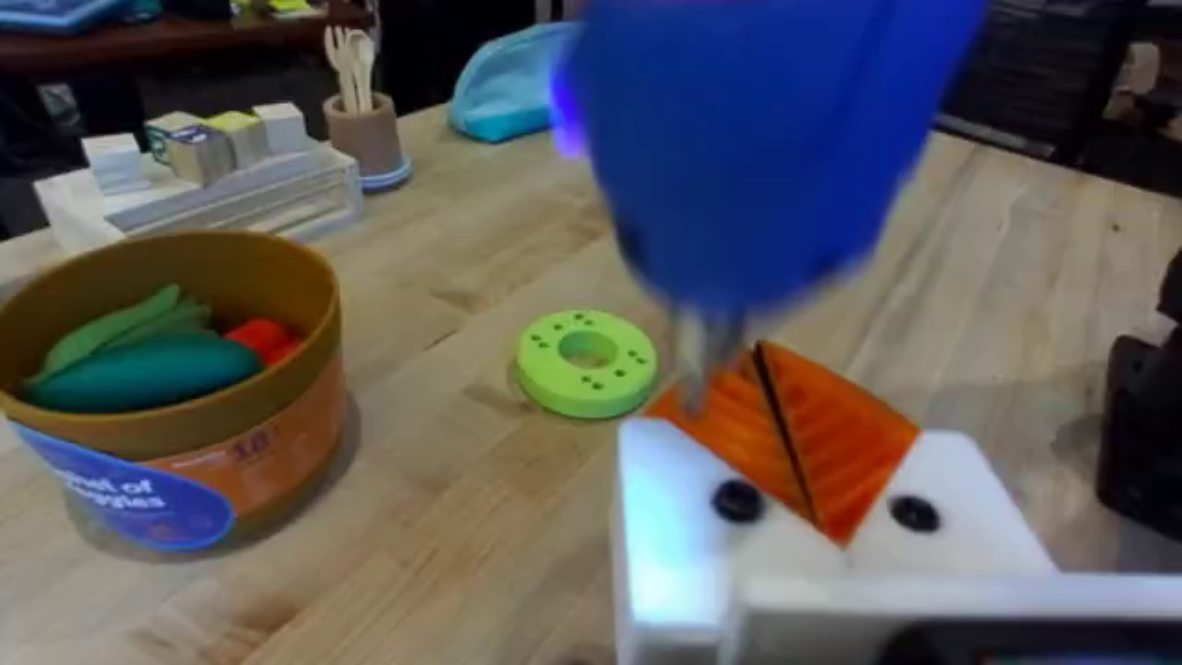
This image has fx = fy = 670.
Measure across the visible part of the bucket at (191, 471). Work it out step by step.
True size ≈ 15.4 cm
Edges: (163, 235), (181, 548)
Size in the image = sqrt((181 - 163)^2 + (548 - 235)^2) = 314 px
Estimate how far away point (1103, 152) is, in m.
1.837
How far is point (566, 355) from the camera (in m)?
0.431
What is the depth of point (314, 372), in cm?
29.2
